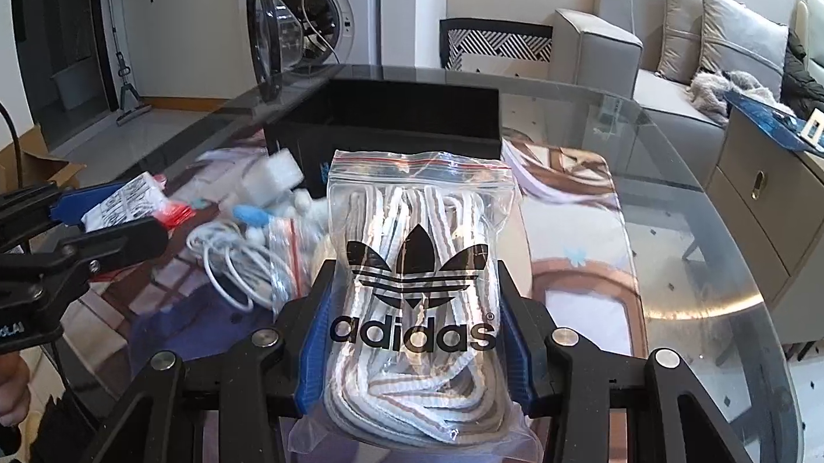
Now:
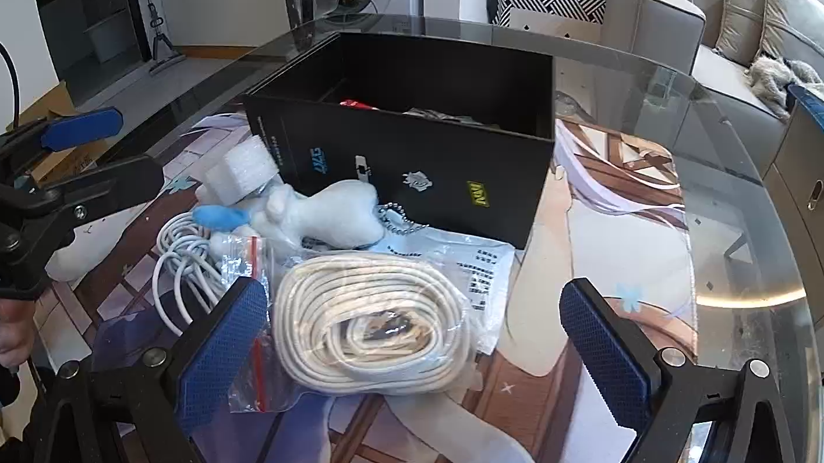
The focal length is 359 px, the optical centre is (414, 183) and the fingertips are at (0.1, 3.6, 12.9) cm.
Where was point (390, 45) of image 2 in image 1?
[372, 86]
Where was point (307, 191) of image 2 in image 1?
[316, 195]
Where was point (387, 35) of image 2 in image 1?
[370, 78]
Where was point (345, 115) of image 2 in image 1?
[347, 136]
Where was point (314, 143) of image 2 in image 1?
[322, 159]
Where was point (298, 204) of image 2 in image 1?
[315, 202]
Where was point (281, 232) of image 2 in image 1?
[305, 221]
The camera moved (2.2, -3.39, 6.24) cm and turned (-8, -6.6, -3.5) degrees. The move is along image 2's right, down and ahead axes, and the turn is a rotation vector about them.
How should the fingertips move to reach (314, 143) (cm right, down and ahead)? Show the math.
Same point in image 1: (322, 159)
Lens distortion: small
With the camera's turn undone = (322, 159) rotated by (8, 6.6, 3.5) degrees = (367, 105)
Disparity in x = 367 - 314 = 53 px
Pixels from centre = 367 - 414 = -47 px
Depth = (focal length * move right - pixels from centre * move ahead) / disparity = (359 * 2.2 - (-47) * 6.24) / 53 = (789.8 - (-293.28)) / 53 = 1083.08 / 53 = 20.4 cm
Right of the camera: about -5.9 cm
Down from the camera: about -2.3 cm
From the fingertips = (right, down, depth) - fingertips = (-5.9, -2.3, 20.4) - (0.1, 3.6, 12.9) = (-6.0, -5.9, 7.5) cm
Between the fingers? no
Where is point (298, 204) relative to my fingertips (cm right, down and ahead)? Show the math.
Same point in image 1: (315, 202)
Lens distortion: small
With the camera's turn undone = (315, 202) rotated by (8, 6.6, 3.5) degrees = (359, 147)
Disparity in x = 359 - 298 = 61 px
Pixels from centre = 359 - 414 = -55 px
Depth = (focal length * move right - pixels from centre * move ahead) / disparity = (359 * 2.2 - (-55) * 6.24) / 61 = (789.8 - (-343.2)) / 61 = 1133 / 61 = 18.6 cm
Right of the camera: about -6.2 cm
Down from the camera: about 1.1 cm
From the fingertips = (right, down, depth) - fingertips = (-6.2, 1.1, 18.6) - (0.1, 3.6, 12.9) = (-6.3, -2.5, 5.7) cm
Between the fingers? no
